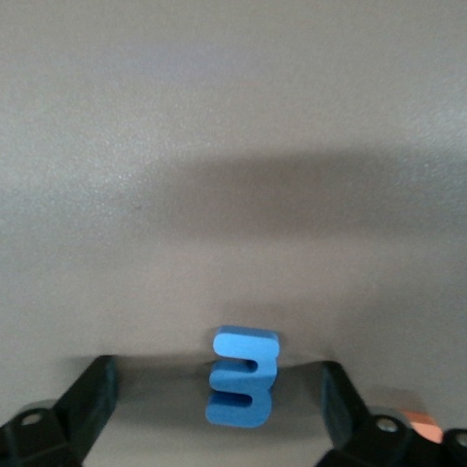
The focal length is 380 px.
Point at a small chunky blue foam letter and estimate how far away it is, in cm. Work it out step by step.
Pixel: (240, 401)
Edge pixels: (237, 427), (248, 328)
Size in the image = sqrt((248 - 237)^2 + (427 - 328)^2) = 100 px
Actual size ≈ 3.8 cm
Distance from the camera = focal length * actual size / size in the image = 380 * 3.8 / 100 = 14.4 cm
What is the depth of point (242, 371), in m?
0.138
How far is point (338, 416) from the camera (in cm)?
12.6
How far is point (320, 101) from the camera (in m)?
0.128
